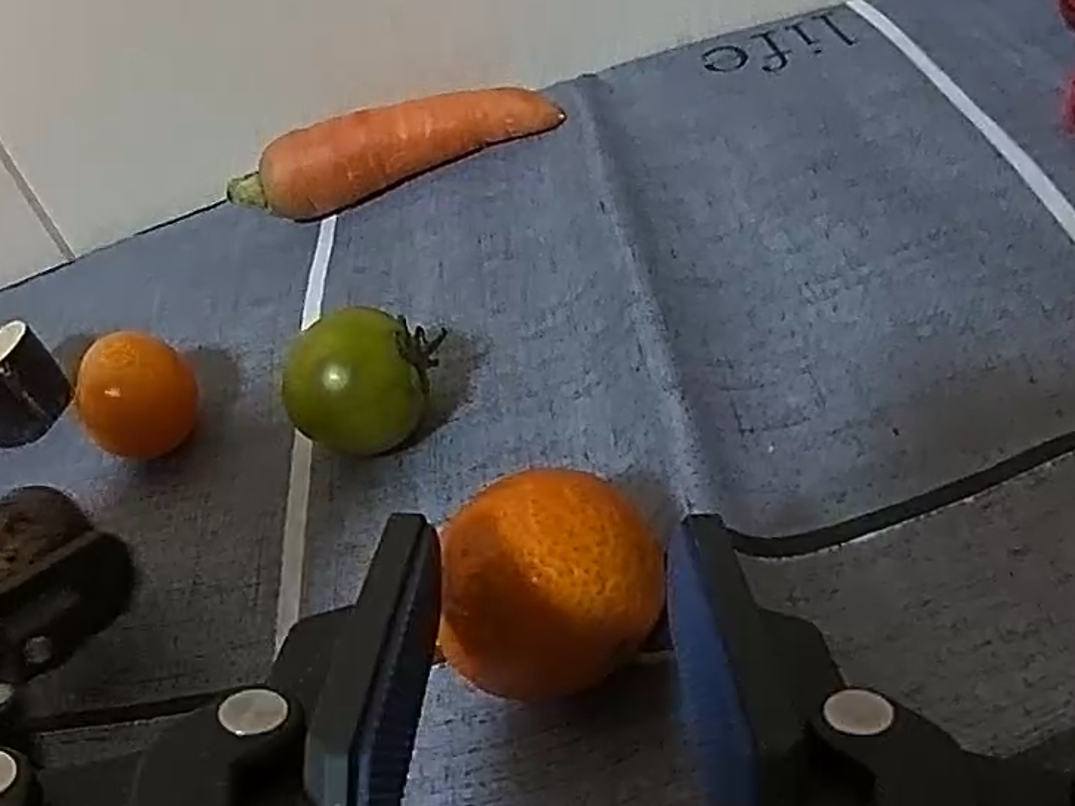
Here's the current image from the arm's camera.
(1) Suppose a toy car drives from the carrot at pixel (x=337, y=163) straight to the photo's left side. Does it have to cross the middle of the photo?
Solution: no
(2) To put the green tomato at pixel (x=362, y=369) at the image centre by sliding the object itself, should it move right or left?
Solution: right
